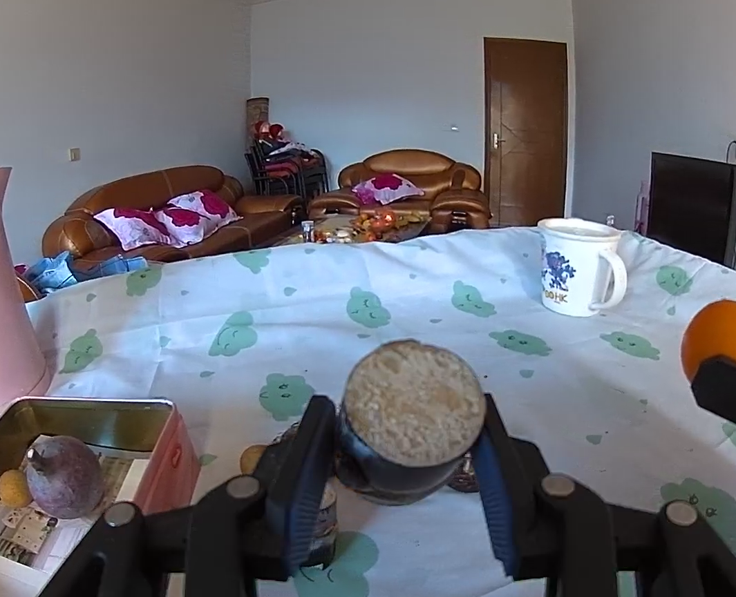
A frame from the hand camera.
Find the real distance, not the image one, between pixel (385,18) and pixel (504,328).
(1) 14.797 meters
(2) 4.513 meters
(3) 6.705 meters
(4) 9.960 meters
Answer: 2
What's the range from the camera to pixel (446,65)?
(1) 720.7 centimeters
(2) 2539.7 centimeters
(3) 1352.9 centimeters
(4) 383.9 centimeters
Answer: 4
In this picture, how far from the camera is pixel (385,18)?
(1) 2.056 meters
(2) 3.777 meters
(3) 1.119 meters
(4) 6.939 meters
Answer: 2
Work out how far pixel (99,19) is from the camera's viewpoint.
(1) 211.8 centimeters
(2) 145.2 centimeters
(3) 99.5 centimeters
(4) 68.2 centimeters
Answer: 1
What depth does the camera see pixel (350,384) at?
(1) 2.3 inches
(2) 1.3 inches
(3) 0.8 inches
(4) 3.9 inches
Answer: 4
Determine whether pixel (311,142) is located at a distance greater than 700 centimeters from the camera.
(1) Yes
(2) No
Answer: 2
